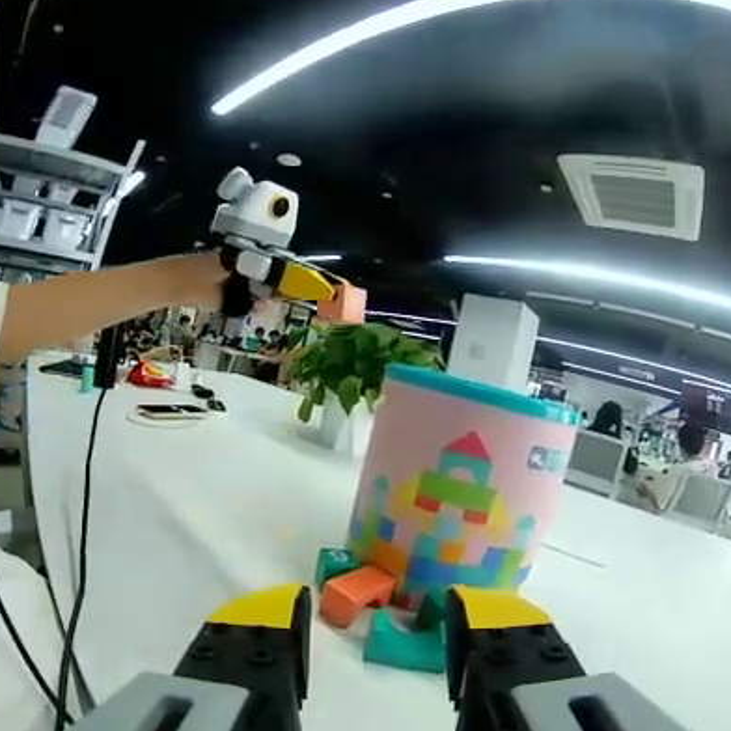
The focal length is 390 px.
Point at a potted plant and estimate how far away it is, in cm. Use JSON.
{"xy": [338, 372], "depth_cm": 79.0}
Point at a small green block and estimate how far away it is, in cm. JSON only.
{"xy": [399, 648], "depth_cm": 23.3}
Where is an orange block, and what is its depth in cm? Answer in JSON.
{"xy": [366, 586], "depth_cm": 28.7}
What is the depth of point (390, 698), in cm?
19.8
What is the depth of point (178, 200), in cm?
427.1
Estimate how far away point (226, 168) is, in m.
3.37
